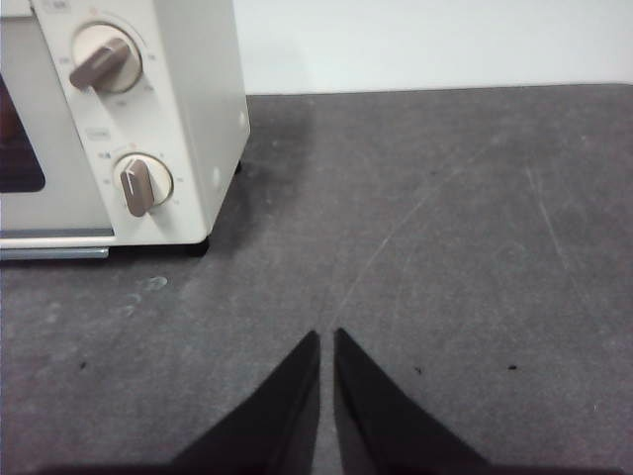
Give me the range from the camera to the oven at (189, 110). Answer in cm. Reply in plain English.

Along the camera's viewing axis, the oven at (189, 110) is 27.8 cm out.

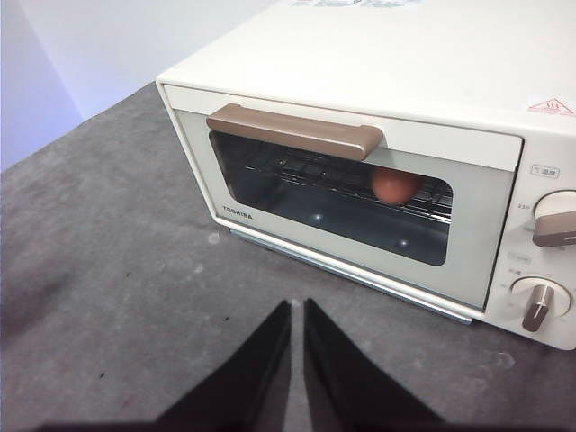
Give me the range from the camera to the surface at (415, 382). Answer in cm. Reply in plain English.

Along the camera's viewing axis, the surface at (415, 382) is 32.6 cm out.

